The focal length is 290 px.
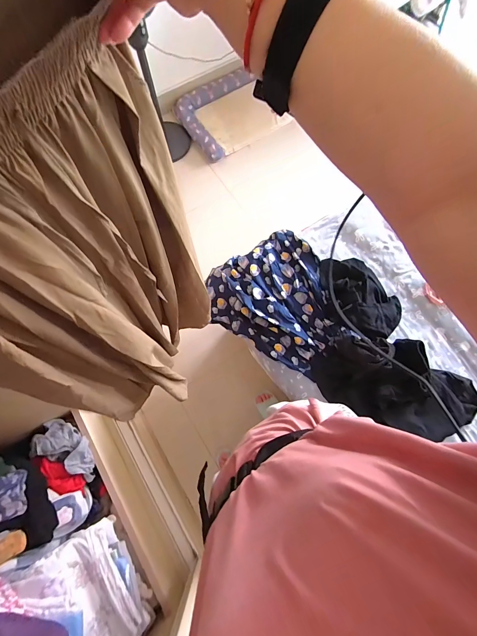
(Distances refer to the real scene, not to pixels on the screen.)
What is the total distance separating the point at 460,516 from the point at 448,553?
23 mm

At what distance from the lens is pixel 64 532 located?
0.809 m

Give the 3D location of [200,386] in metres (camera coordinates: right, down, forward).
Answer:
(-0.174, 0.316, 1.342)

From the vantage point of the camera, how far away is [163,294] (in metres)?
0.584

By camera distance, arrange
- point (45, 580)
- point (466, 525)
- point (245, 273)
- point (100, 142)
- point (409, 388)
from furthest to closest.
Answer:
point (245, 273)
point (409, 388)
point (45, 580)
point (100, 142)
point (466, 525)

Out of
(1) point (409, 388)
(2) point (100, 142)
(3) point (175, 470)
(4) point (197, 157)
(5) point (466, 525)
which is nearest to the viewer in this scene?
(5) point (466, 525)

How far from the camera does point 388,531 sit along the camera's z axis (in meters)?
0.178

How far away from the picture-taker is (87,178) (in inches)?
12.06

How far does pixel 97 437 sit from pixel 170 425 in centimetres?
34.3

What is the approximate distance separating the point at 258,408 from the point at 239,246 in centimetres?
105.3

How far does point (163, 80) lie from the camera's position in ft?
5.408

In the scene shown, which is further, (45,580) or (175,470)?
(175,470)

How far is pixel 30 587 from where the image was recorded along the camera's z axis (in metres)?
0.646

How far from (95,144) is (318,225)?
931 mm

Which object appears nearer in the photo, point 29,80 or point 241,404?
point 29,80

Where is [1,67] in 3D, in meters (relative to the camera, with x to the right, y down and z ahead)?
(-0.170, -0.180, 0.210)

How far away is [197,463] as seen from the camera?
4.081 feet

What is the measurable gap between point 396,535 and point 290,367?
0.703 m

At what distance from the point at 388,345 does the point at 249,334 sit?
407 mm

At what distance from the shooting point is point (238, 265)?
1.012 m

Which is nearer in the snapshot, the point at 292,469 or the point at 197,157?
the point at 292,469

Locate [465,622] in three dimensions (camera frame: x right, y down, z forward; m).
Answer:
(0.105, 0.141, 0.136)

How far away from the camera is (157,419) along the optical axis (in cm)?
128.7
